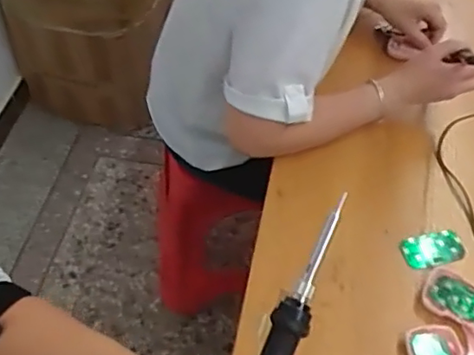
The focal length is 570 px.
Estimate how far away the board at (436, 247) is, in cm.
68.4
